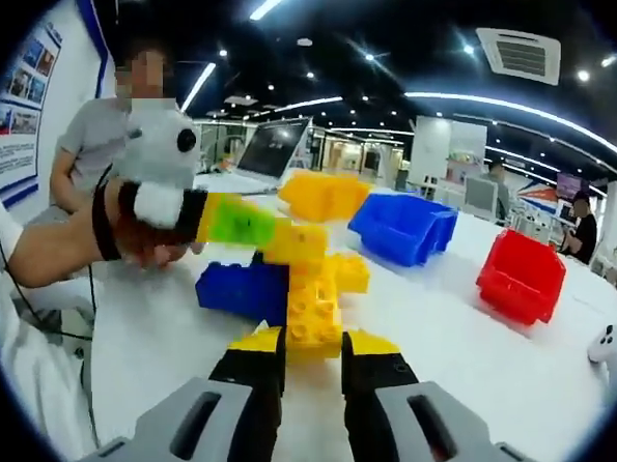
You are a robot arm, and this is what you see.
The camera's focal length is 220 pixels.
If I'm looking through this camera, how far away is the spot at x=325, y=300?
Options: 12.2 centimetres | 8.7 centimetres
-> 12.2 centimetres
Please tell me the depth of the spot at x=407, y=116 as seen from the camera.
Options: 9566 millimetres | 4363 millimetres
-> 4363 millimetres
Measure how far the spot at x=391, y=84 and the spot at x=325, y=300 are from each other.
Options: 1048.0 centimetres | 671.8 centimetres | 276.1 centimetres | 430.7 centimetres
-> 430.7 centimetres
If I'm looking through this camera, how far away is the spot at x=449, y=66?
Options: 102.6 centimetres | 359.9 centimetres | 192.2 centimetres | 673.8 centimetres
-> 192.2 centimetres
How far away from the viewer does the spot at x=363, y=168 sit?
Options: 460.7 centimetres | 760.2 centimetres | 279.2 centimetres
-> 460.7 centimetres
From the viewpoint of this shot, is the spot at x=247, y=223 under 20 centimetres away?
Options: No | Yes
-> Yes
